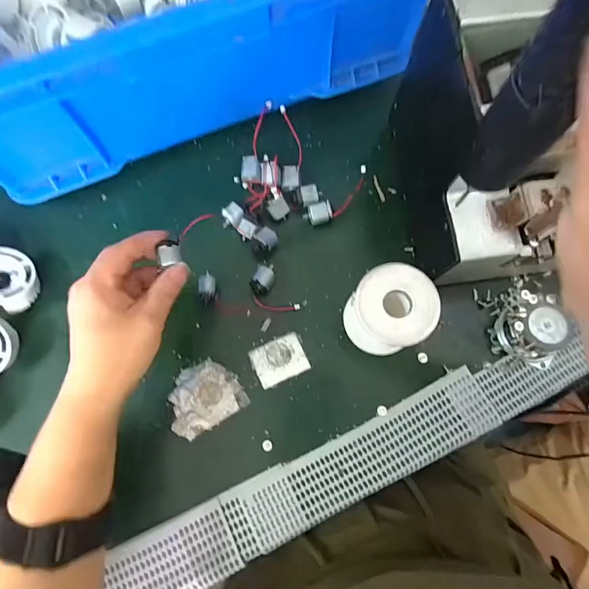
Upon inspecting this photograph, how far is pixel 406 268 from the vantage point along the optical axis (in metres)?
0.295

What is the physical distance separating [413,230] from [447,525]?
0.261 meters

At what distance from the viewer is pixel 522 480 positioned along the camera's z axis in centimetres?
82.8

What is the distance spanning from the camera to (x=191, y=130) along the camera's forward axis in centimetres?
37.0

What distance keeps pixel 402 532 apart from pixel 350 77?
41.2 centimetres

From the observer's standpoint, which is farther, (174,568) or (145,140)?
(145,140)

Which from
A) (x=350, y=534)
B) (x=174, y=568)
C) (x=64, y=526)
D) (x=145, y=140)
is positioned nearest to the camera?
(x=64, y=526)

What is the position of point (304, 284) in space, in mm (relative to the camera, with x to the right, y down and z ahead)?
(10, -9, 358)

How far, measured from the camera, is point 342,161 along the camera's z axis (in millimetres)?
391

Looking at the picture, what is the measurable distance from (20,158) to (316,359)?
30.5 cm

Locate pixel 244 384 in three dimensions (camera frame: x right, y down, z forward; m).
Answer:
(-0.044, 0.080, 0.335)

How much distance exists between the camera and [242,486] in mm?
314

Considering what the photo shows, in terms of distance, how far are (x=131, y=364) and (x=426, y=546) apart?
272mm

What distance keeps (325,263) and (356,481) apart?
0.633 ft

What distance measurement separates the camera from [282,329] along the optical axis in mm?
346

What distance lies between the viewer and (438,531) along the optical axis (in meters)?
0.313

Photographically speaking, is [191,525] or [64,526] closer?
[64,526]

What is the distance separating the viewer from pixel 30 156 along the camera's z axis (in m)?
0.320

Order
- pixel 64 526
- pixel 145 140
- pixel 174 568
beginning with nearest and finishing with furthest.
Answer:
pixel 64 526
pixel 174 568
pixel 145 140

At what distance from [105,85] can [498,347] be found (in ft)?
1.270

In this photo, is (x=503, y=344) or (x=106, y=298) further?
(x=503, y=344)

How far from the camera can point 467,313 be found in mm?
356

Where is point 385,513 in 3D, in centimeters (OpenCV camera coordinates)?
(8.0, 19.3, 33.2)
